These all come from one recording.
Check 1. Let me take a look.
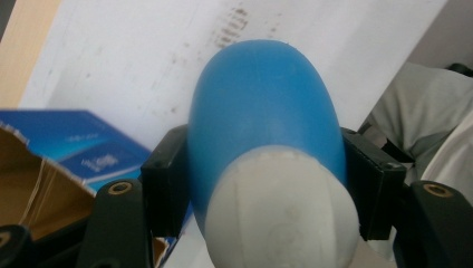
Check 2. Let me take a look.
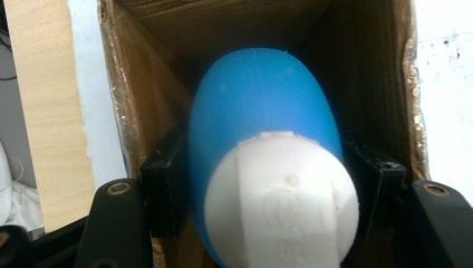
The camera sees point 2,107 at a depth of 0.971 m.
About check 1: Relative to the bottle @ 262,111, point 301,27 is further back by 0.272 m.
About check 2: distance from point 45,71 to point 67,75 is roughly 0.029 m
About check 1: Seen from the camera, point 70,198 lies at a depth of 0.314 m.
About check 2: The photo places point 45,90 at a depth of 0.272 m.
